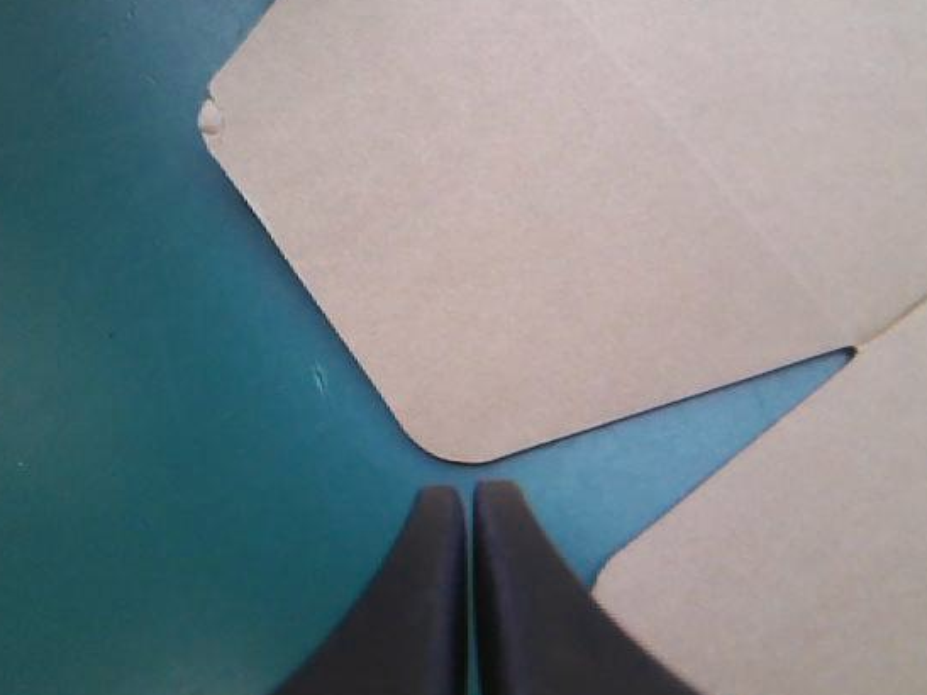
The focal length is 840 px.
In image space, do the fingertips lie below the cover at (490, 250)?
yes
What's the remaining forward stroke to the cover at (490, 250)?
approx. 10.6 centimetres
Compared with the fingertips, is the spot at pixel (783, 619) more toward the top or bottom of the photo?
bottom
